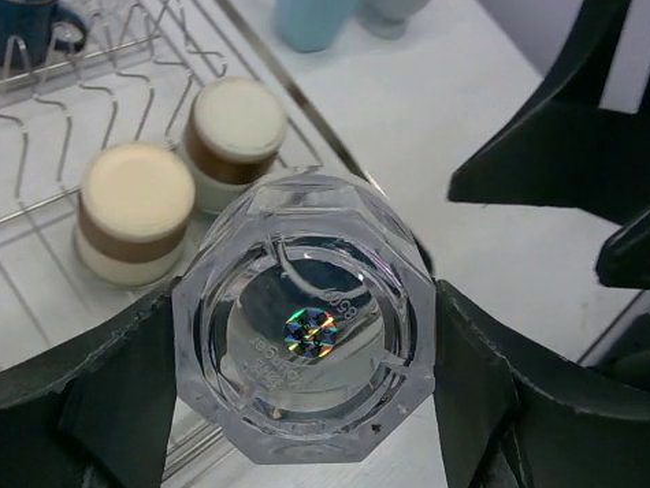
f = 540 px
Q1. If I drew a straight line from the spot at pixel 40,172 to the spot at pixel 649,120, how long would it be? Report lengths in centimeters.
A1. 40.2

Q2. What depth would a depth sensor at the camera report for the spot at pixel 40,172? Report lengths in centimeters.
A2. 40.8

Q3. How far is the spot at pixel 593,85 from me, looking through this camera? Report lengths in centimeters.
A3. 24.0

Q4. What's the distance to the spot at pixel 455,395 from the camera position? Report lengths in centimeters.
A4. 11.3

